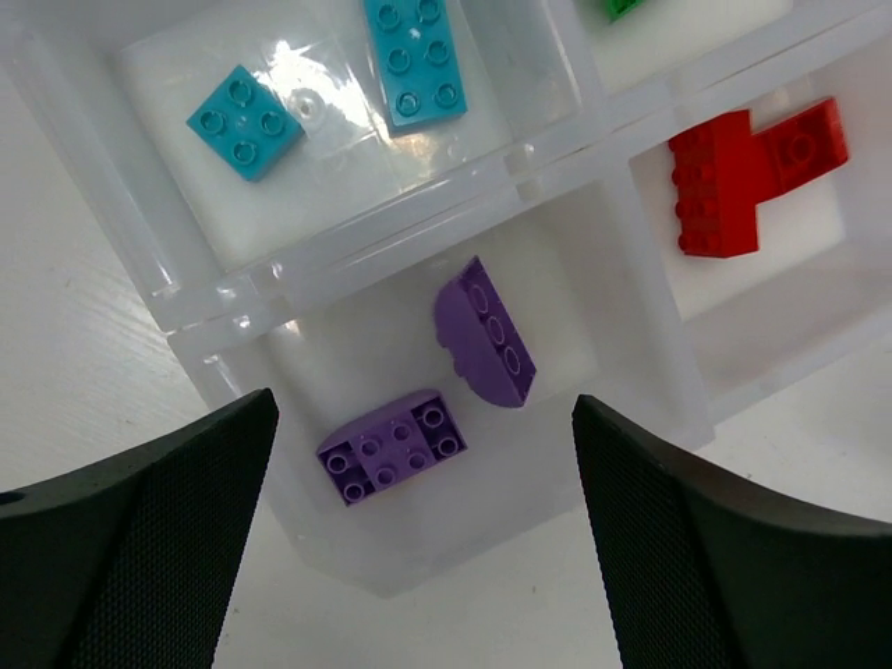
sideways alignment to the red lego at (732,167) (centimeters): 13.3 right
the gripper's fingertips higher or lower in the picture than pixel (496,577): higher
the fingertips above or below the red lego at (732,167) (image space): below
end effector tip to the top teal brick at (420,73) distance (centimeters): 14.2
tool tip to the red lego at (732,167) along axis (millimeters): 133
